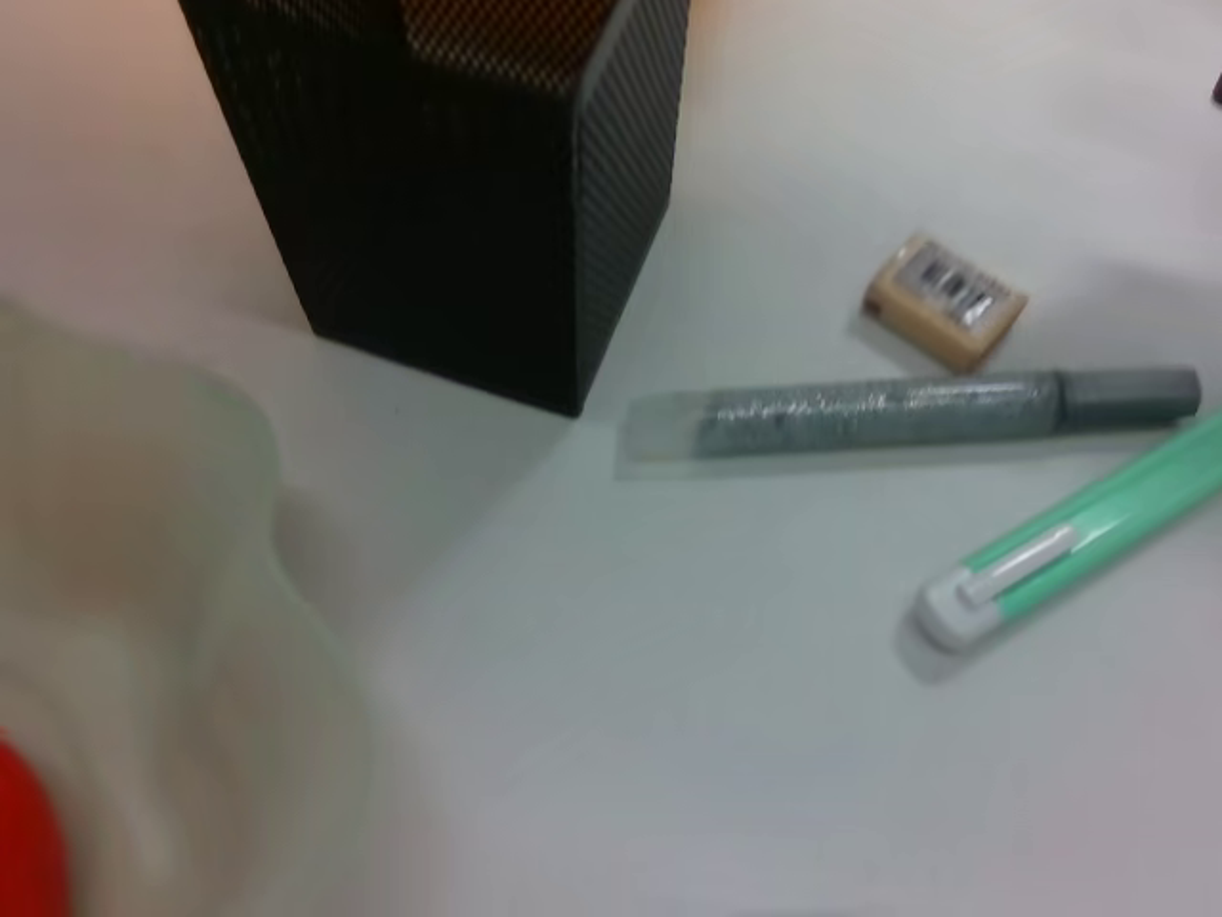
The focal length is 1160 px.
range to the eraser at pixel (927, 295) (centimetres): 27.7
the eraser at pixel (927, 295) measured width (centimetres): 3.2
